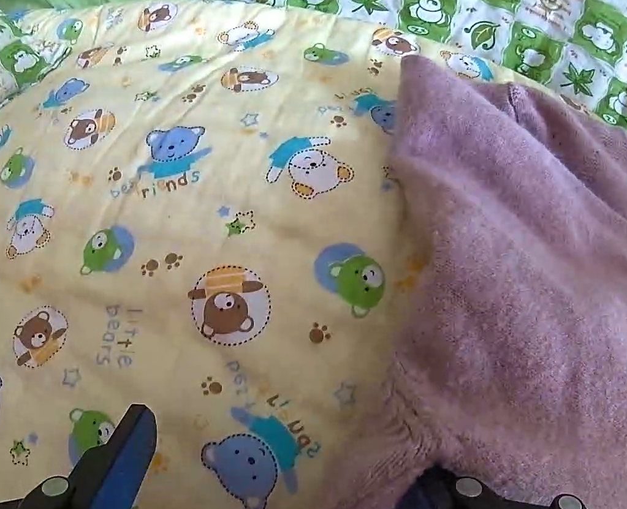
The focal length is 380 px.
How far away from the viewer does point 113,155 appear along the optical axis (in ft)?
0.67

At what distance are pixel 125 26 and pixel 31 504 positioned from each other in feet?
1.16

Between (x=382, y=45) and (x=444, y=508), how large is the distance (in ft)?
0.91

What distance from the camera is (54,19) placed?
26.3 centimetres

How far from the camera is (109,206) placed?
18.2 cm

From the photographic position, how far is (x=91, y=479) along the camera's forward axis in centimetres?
6.3

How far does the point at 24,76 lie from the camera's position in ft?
0.87

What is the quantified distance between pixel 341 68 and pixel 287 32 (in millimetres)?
67

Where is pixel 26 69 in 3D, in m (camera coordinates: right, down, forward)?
(-0.273, -0.203, 0.265)

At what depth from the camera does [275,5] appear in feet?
0.84

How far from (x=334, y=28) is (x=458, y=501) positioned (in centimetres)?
29.2

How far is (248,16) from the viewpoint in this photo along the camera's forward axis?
27.2 centimetres

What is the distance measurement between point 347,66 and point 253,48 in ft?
0.26

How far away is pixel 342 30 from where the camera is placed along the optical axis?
0.25 m

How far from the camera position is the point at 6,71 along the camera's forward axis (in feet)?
0.83

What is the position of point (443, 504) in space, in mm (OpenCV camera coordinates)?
(32, 55, 69)

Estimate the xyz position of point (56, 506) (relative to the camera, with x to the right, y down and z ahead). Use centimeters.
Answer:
(-5.3, 5.2, 5.2)

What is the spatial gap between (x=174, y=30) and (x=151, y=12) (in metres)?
0.03
